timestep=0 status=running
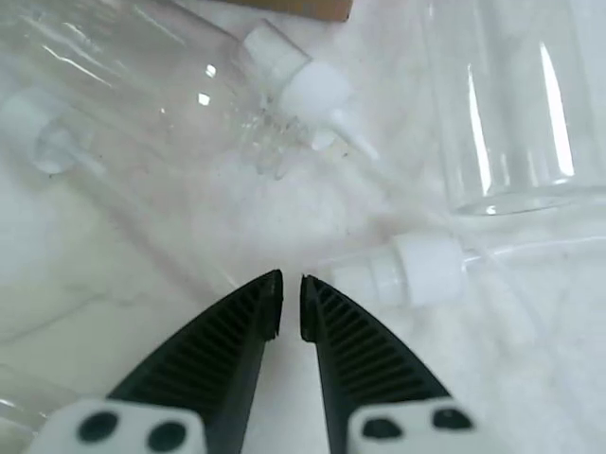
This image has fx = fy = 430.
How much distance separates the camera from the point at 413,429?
7.3 cm from the camera.
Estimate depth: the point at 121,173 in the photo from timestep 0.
It's 17.0 cm away.
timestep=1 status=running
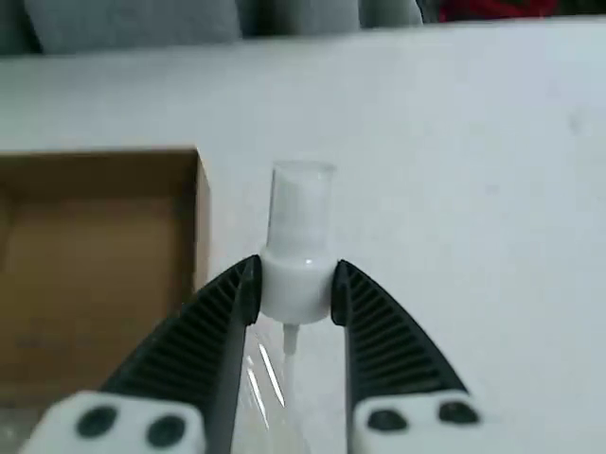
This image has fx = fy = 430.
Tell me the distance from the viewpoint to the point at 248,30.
45.0 cm from the camera.
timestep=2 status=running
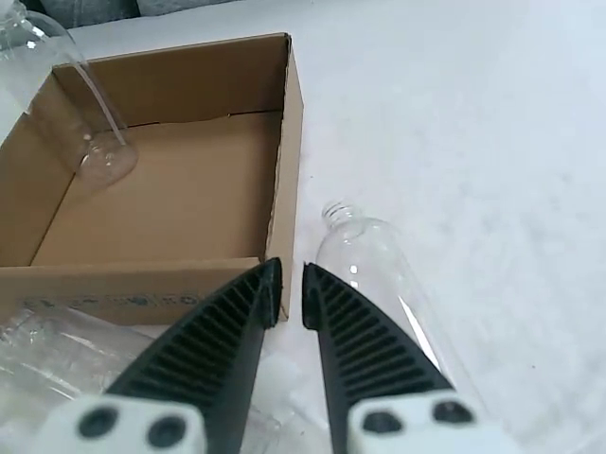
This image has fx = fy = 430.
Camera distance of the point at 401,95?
Maybe 33.4 cm.
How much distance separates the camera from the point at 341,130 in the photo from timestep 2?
Depth: 31.7 cm.
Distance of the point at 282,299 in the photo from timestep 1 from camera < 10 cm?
nope
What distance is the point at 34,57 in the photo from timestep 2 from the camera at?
The point at 34,57 in the photo from timestep 2 sits about 22.5 cm away.
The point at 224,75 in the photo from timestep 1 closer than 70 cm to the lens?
yep
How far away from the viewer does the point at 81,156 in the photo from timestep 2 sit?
Close to 28.7 cm.
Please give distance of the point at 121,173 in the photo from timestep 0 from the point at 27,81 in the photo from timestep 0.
Roughly 4.8 cm.
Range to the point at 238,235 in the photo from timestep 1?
About 33.6 cm.
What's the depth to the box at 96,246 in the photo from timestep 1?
Roughly 31.5 cm from the viewpoint.
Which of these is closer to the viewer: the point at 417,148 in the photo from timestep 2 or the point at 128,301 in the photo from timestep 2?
The closer one is the point at 128,301 in the photo from timestep 2.
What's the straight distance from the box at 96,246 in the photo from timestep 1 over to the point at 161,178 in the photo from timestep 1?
Estimated: 6.9 cm.
